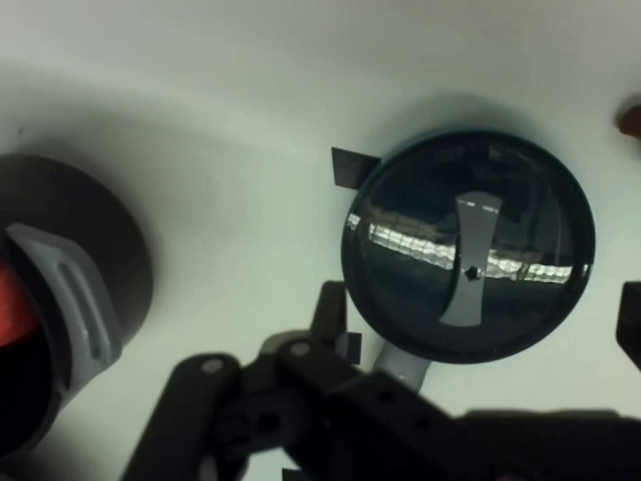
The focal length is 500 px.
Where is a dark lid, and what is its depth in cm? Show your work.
Pixel: (470, 227)
Edge pixels: (342, 247), (594, 247)
Apparent size = 594 - 342 = 252 px
Real size: about 10.9 cm
Distance from the camera = focal length * real size / apparent size = 500 * 10.9 / 252 = 21.6 cm
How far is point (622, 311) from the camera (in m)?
0.16
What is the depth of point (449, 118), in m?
0.23
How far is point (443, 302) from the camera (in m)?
0.23
